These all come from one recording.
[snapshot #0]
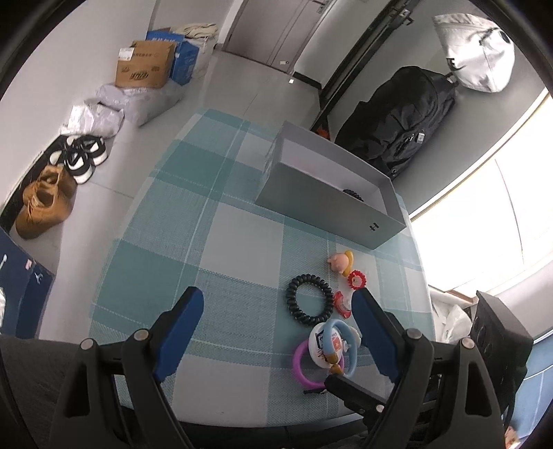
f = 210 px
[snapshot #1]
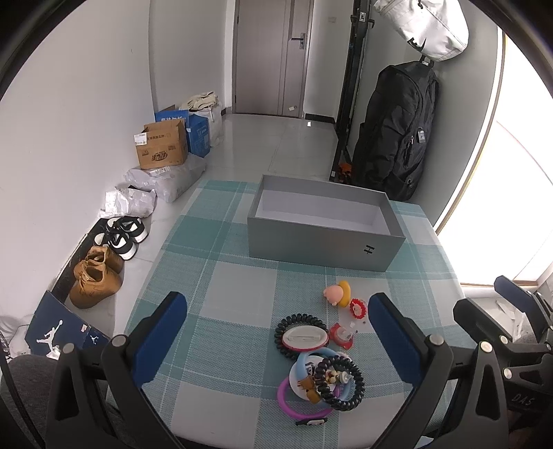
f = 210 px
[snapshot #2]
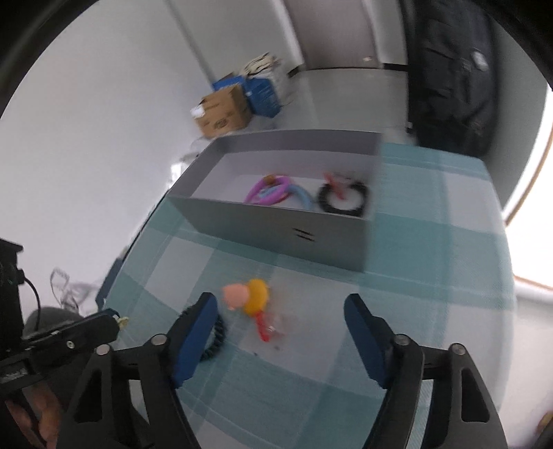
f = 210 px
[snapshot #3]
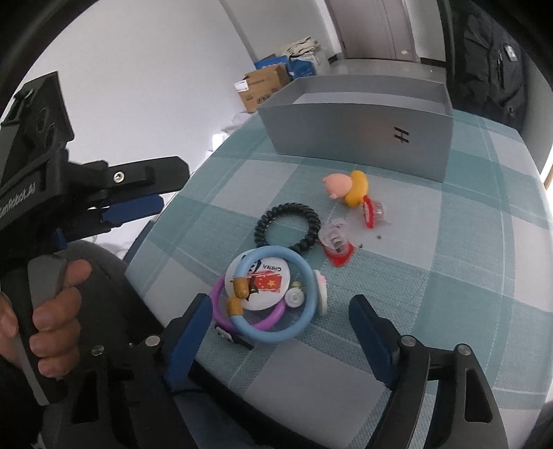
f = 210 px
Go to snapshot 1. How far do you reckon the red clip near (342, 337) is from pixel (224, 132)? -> Approximately 1912 millimeters.
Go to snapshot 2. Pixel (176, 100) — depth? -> Approximately 851 millimeters.
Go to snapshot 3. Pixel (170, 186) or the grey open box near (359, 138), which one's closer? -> Pixel (170, 186).
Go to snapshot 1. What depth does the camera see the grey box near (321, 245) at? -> Approximately 227 millimeters.
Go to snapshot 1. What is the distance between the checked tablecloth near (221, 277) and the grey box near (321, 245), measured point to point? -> Approximately 116 millimeters.
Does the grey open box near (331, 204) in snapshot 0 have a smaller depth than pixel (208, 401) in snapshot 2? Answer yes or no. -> No.
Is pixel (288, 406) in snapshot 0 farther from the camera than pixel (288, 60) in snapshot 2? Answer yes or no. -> No.
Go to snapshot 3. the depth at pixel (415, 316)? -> Approximately 100 millimeters.
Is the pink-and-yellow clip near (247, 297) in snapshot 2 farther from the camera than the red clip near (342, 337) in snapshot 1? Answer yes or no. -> No.
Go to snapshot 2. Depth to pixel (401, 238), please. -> Approximately 152 millimeters.
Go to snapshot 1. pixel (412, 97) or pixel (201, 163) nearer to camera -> Pixel (412, 97).
